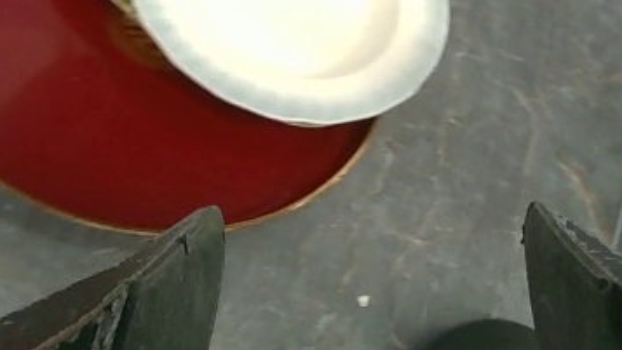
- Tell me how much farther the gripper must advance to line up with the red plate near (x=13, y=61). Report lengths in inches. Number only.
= 7.8
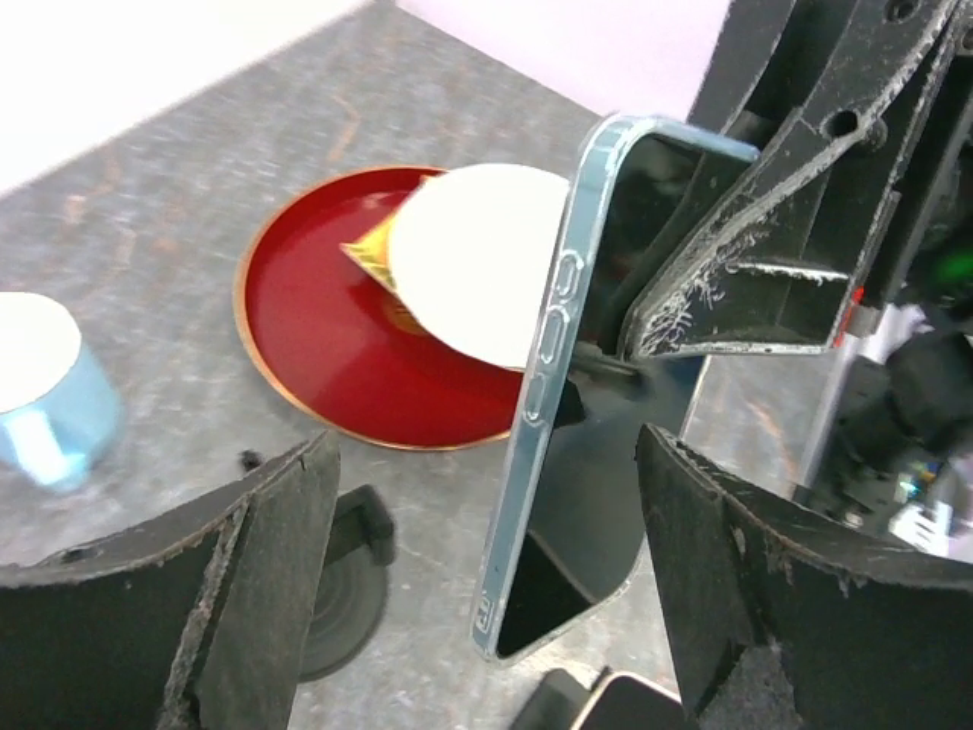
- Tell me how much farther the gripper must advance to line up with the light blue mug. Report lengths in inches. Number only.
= 4.6
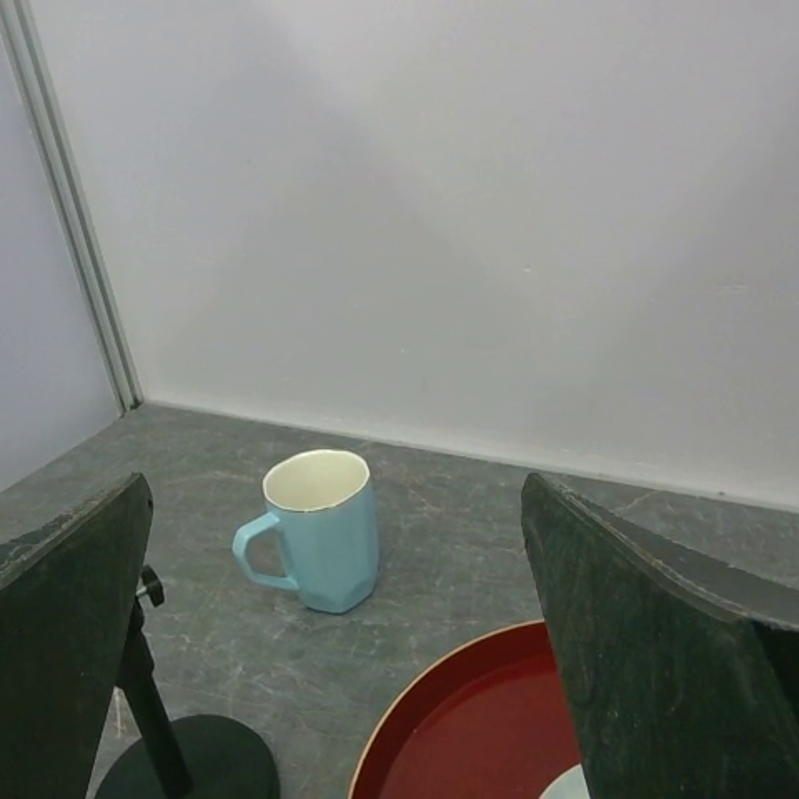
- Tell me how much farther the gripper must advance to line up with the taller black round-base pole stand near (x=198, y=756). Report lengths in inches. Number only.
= 0.4
